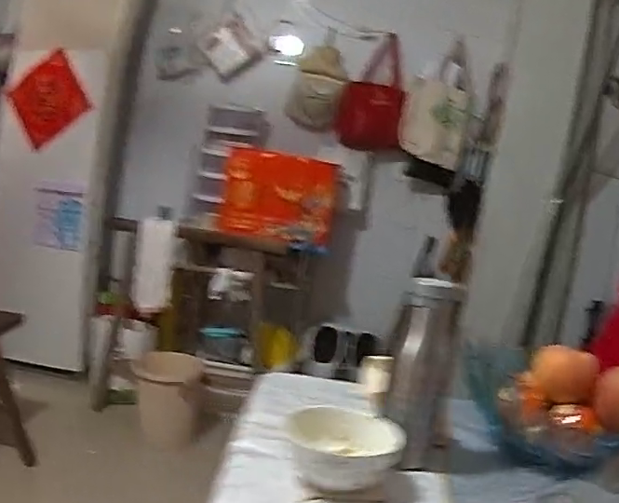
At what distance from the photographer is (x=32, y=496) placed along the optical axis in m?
1.483

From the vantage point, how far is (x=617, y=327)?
1279 mm

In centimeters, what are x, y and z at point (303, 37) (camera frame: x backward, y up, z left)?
(-246.0, 96.5, 4.9)

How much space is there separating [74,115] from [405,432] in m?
2.099

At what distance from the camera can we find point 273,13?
2456 mm

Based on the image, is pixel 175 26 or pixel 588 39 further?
pixel 175 26

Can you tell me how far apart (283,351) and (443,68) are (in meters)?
1.400

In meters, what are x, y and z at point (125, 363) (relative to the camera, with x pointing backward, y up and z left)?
(-2.176, -0.415, 0.742)

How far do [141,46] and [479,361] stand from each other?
7.566ft

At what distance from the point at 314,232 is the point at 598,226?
1283 millimetres

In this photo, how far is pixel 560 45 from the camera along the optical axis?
221.9 cm

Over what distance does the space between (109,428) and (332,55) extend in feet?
5.836

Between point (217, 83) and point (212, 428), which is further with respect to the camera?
point (217, 83)

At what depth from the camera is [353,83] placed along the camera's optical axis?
240.6 centimetres

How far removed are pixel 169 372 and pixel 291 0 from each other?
1.678 metres

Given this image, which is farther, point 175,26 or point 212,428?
point 175,26

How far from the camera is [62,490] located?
1.551 metres

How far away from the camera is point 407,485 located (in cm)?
55.0

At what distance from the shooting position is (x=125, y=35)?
2.222 meters

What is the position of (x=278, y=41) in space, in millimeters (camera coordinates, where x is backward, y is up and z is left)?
(-2466, 949, 159)

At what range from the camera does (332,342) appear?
2457 mm
